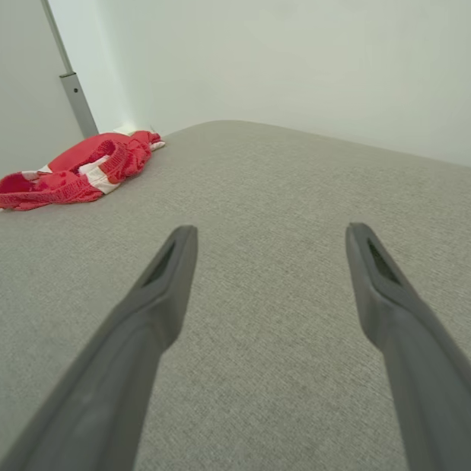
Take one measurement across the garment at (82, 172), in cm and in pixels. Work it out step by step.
Physical span ≈ 21.1 cm
Endpoints: (6, 208), (159, 137)
Apparent span = √((159 - 6)² + (208 - 137)²) = 169 px
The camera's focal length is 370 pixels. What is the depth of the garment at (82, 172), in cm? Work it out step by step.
Distance = focal length · physical span / apparent span = 370 · 21.1 / 169 = 46.2 cm
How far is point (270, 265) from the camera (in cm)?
28.2
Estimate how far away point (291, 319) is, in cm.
24.1
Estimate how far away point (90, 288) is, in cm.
30.2
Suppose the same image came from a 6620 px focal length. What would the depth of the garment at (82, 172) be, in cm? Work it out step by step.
Distance = focal length · physical span / apparent span = 6620 · 21.1 / 169 = 826.5 cm
